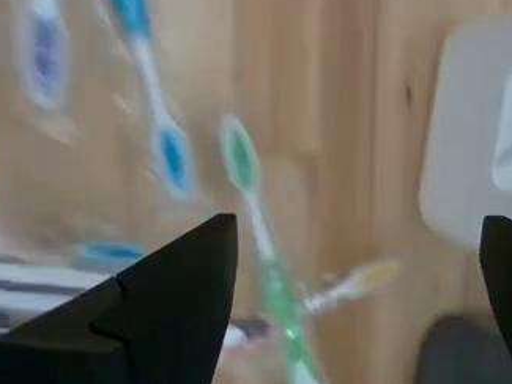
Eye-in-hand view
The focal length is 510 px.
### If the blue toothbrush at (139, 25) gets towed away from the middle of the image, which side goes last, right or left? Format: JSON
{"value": "right"}

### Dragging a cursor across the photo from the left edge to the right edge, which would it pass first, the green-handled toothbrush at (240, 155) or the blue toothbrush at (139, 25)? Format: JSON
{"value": "the blue toothbrush"}

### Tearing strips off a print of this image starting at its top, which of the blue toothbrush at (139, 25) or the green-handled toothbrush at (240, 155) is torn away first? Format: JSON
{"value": "the blue toothbrush"}

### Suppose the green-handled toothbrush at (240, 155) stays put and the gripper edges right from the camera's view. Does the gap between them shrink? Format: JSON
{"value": "no"}

